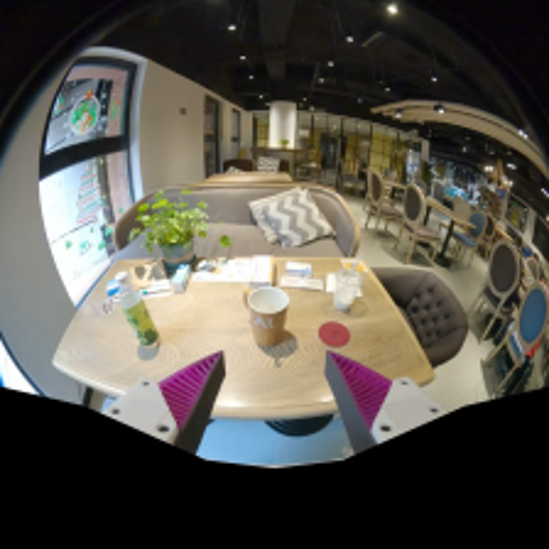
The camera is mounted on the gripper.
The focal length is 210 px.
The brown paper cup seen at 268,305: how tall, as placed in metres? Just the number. 0.129
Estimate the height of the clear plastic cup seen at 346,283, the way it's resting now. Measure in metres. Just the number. 0.087
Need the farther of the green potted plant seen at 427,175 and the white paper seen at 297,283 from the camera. green potted plant
